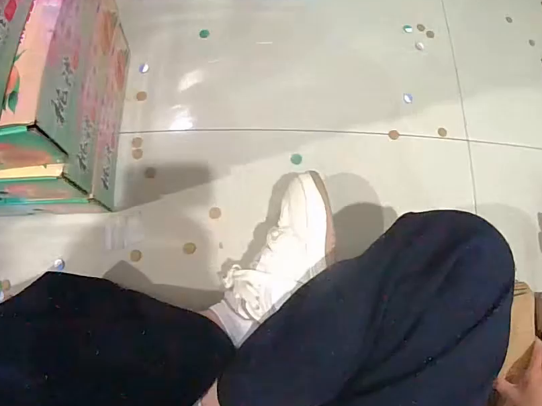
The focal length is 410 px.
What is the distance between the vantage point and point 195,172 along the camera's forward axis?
56.2 cm

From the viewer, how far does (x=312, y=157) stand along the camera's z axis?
0.587m

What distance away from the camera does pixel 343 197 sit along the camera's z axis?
583mm

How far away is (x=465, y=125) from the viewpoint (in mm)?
625

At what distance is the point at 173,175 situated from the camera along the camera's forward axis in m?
0.557

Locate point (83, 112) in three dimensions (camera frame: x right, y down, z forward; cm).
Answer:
(-20.5, -9.9, 40.6)

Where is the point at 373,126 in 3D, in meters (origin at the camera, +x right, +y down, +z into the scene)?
(0.152, -0.118, 0.607)

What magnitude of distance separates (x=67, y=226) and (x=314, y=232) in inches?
13.48

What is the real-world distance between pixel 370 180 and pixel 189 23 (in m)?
0.383

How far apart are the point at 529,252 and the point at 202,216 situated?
0.528m

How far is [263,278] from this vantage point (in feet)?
1.526

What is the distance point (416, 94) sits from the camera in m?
0.629

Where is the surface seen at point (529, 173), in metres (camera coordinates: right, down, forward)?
(0.450, -0.060, 0.623)

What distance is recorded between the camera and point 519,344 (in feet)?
1.666

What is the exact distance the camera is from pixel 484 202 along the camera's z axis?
23.67 inches

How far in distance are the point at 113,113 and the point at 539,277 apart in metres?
0.713
